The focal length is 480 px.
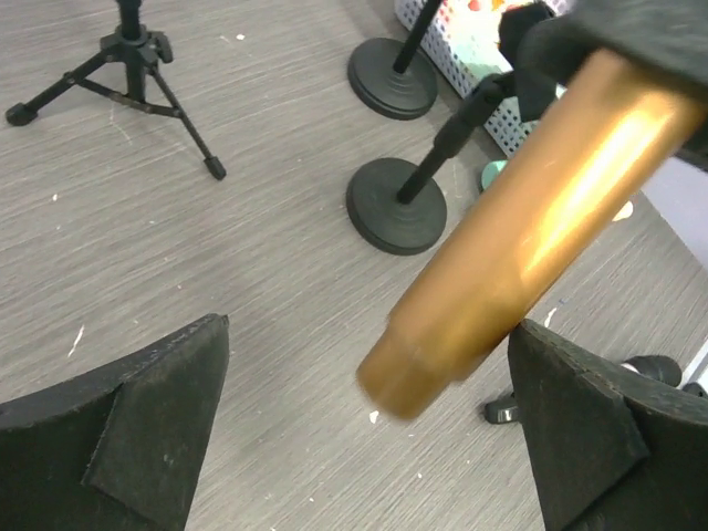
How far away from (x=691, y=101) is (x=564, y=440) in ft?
0.27

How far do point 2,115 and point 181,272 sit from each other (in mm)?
198

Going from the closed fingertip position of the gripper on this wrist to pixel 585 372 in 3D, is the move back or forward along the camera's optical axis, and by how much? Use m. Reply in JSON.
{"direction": "back", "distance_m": 0.055}

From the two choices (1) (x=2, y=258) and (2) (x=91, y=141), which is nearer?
(1) (x=2, y=258)

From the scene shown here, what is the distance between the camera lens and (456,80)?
23.01 inches

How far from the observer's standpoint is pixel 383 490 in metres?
0.39

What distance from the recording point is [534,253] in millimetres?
121

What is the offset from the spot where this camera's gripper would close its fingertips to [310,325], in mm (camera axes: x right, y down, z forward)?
(-42, 35, 276)

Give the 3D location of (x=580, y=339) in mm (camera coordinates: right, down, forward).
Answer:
(252, 82, 520)

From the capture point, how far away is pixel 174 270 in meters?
0.40

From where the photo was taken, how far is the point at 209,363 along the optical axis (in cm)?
13.5

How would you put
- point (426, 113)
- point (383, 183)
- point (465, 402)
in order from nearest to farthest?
point (465, 402), point (383, 183), point (426, 113)

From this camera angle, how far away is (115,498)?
87 mm

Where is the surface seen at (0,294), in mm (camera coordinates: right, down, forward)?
(-258, 22, 356)

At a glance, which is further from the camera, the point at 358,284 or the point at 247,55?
the point at 247,55

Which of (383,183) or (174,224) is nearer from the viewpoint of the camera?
(174,224)

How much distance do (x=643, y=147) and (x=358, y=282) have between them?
1.170 feet

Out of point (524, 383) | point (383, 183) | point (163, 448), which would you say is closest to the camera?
point (163, 448)

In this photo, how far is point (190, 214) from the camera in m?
0.43

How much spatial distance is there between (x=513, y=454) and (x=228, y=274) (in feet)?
1.02

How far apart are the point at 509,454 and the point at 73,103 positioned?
50.9cm

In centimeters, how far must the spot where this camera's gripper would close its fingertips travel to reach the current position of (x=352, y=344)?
28.7

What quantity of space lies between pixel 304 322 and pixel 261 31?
336 mm

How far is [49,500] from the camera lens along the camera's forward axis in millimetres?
70

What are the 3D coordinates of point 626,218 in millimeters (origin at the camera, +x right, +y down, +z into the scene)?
(368, -63, 628)

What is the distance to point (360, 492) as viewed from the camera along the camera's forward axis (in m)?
0.39

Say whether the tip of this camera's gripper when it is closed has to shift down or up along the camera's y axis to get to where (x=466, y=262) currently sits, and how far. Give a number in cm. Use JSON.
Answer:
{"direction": "up", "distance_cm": 2.0}
